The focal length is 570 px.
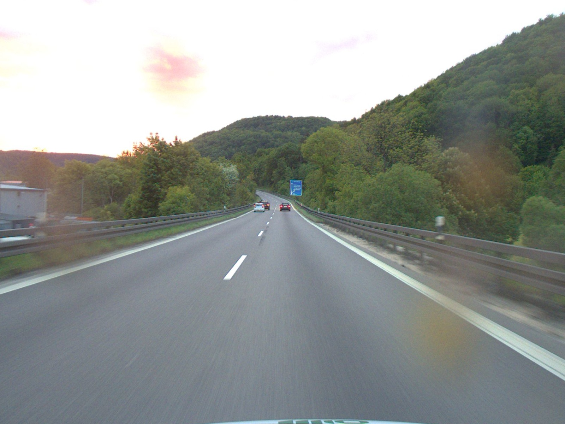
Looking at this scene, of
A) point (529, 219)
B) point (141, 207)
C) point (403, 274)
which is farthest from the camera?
point (141, 207)

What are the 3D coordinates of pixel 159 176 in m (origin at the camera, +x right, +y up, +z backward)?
(-15.01, 4.12, -69.92)

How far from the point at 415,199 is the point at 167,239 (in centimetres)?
4162

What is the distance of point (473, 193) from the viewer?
2638 inches

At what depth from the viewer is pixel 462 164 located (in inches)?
2586

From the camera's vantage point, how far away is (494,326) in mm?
7725

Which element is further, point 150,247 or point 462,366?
point 150,247

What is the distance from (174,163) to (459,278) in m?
62.4

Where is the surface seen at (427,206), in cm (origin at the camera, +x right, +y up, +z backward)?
(1555, 53, -6108)

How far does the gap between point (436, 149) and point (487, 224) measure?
12238 mm

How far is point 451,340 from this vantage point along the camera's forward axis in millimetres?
6834

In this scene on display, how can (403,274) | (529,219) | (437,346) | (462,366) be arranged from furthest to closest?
(529,219) → (403,274) → (437,346) → (462,366)

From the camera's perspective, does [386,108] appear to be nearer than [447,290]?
No

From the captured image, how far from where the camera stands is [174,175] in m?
70.7

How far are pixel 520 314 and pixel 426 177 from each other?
5512cm

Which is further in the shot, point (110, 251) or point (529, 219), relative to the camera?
point (529, 219)

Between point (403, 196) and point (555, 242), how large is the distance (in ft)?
51.2

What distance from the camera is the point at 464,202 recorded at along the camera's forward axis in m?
65.3

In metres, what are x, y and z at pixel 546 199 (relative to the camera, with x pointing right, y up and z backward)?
(26.94, 1.26, -57.64)

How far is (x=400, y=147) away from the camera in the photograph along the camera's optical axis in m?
73.9

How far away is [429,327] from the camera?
7621mm

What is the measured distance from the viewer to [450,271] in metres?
14.2

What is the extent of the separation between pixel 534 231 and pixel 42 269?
52742 millimetres
